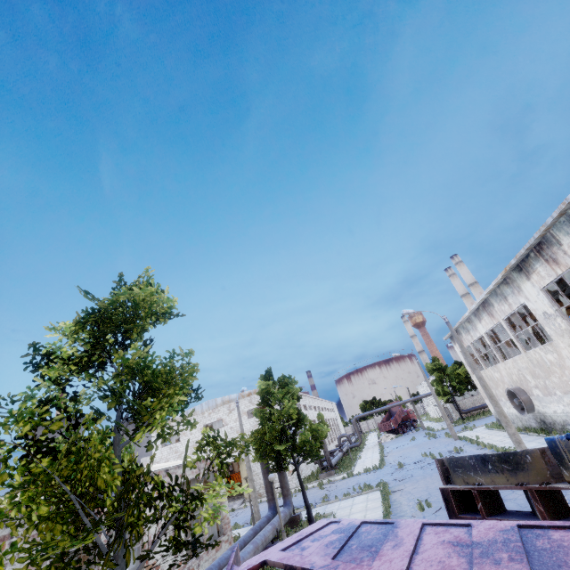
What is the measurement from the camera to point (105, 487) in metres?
5.08

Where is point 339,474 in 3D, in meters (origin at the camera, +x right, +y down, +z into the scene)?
(5.98, 20.68, 31.14)

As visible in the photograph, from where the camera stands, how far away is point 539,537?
2.69 metres

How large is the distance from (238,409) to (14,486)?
74.3ft

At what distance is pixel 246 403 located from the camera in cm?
3750

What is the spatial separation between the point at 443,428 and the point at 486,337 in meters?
24.8

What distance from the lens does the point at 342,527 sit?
176 inches

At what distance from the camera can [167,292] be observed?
837 centimetres

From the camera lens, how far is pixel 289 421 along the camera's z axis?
1830 centimetres

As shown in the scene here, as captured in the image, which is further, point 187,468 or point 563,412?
point 563,412

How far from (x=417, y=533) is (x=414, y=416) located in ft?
218

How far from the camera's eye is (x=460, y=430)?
36.0 meters

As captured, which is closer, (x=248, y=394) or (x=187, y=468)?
(x=187, y=468)

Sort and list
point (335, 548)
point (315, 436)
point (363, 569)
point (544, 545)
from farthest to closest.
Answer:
point (315, 436) > point (335, 548) > point (363, 569) > point (544, 545)

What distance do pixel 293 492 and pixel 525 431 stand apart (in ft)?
71.8

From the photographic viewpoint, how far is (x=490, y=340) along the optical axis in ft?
80.1

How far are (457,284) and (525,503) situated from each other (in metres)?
73.6

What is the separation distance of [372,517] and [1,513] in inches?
653

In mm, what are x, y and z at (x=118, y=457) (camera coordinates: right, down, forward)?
(-3685, 3803, 6289)

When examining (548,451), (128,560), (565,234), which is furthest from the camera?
(565,234)

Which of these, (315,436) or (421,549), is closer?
(421,549)

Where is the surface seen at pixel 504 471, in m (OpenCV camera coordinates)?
(5.45, 4.63, 7.08)

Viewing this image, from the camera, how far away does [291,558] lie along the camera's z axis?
389 cm
